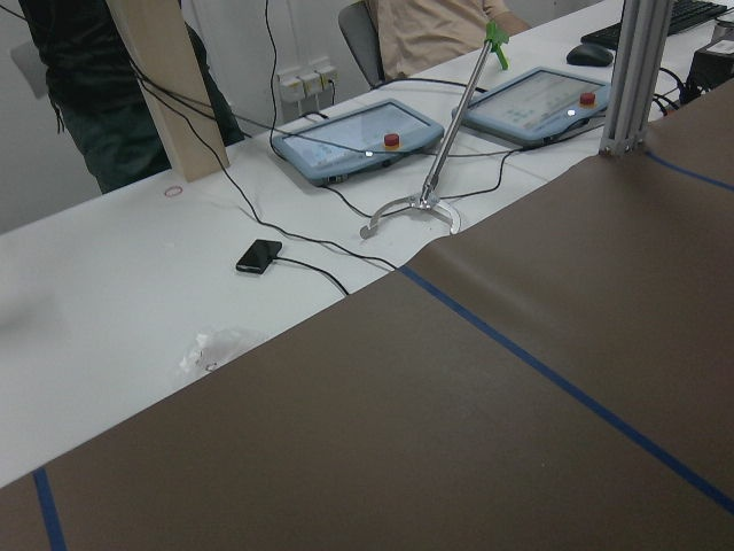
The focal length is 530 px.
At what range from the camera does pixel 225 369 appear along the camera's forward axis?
0.526 meters

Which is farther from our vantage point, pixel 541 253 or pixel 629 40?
pixel 629 40

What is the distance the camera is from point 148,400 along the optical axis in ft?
2.104

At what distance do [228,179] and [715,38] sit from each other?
120.4 cm

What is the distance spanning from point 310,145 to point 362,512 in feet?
2.609

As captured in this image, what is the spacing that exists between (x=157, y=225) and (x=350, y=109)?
0.495m

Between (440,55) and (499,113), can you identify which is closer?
(499,113)

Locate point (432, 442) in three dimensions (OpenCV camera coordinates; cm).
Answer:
(5.4, 13.6, 43.9)

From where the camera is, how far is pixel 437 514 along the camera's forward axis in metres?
0.394

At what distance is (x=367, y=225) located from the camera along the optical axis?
0.859 m

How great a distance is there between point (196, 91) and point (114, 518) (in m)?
0.783

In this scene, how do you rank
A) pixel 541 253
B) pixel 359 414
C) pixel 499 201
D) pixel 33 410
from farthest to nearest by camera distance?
pixel 499 201
pixel 33 410
pixel 541 253
pixel 359 414

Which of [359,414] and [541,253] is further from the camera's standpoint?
[541,253]

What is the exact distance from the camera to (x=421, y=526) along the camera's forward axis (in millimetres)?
388

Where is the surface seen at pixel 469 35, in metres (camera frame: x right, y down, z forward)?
(0.317, -0.750, 1.644)

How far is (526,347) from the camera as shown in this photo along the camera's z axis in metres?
0.506

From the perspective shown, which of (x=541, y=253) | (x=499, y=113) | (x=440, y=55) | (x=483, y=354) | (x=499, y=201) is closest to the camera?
(x=483, y=354)

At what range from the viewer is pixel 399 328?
0.542 m

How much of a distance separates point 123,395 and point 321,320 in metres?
0.284

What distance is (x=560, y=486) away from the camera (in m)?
0.401

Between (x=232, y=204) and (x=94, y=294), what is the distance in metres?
0.281

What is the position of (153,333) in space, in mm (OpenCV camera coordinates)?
(-293, 76, 731)

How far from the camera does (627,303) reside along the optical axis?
21.06 inches
